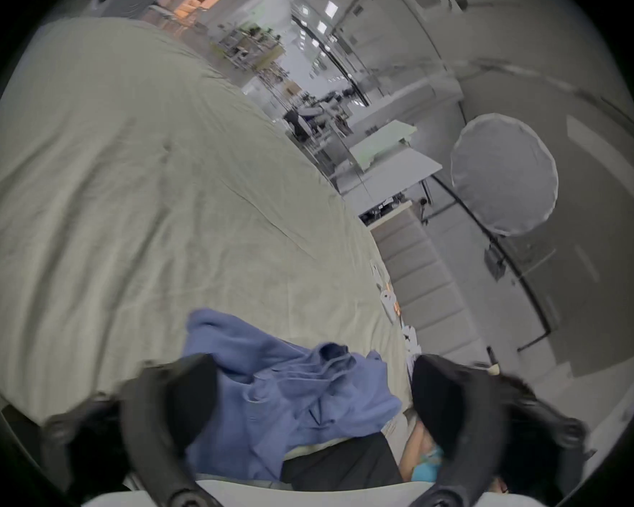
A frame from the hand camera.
For this image, determine the depth of the point at (372, 196). Tell me briefly.
That's 3.2 m.

Okay, the point at (366, 191) versus the point at (176, 291): which one's closer to the camera? Tell me briefly.
It looks like the point at (176, 291) is nearer.

Looking at this photo, what's the depth of the point at (445, 293)? Tell me briefly.
The depth is 0.9 m.

Please compare the point at (400, 246) and the point at (436, 153) and say which is nearer to the camera. Tell me briefly.
the point at (400, 246)

Is the point at (358, 288) in excess of 0.4 m from the lens?
yes

